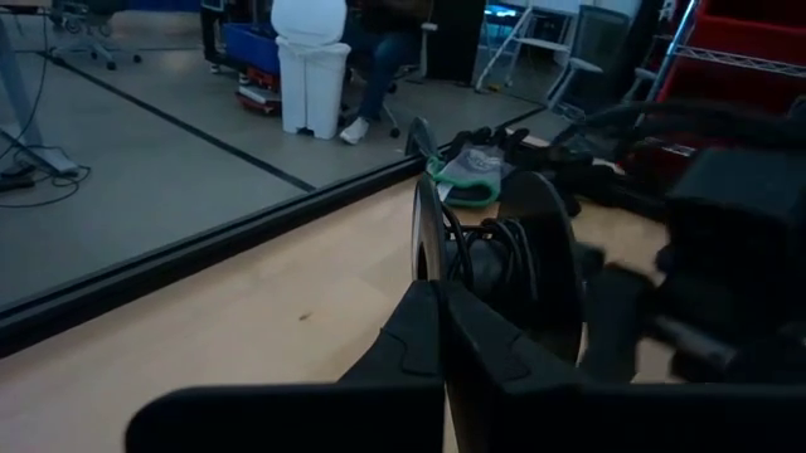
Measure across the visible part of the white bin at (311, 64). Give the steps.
Real span ≈ 52.9 cm
Edges: (305, 127), (313, 46)
Span in pixels = √((313 - 305)² + (127 - 46)²) = 81 px
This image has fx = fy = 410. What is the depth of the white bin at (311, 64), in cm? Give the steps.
Distance = focal length × real span / span in pixels = 410 × 52.9 / 81 = 267.8 cm
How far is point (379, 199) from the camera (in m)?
0.439
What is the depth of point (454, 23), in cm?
378.3
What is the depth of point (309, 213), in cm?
37.9
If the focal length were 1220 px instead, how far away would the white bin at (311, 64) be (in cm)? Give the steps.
Distance = focal length × real span / span in pixels = 1220 × 52.9 / 81 = 796.8 cm
